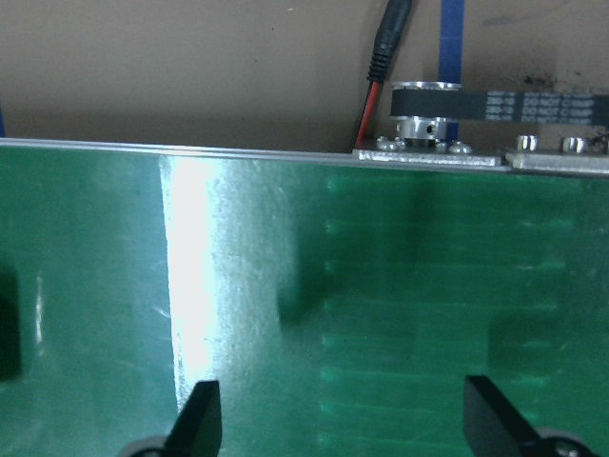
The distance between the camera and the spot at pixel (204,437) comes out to 11.4 centimeters.
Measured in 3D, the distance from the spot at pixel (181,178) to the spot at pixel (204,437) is 8.8 centimeters.
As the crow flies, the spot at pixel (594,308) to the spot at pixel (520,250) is 3.3 centimeters.
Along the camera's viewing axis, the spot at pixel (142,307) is 17.7 centimeters out.
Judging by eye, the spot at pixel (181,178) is 16.0 centimeters from the camera.
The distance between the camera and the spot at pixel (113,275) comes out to 17.6 centimeters.
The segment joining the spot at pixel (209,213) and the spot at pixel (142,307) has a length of 5.1 centimeters.
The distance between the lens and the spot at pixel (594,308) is 15.0 centimeters.
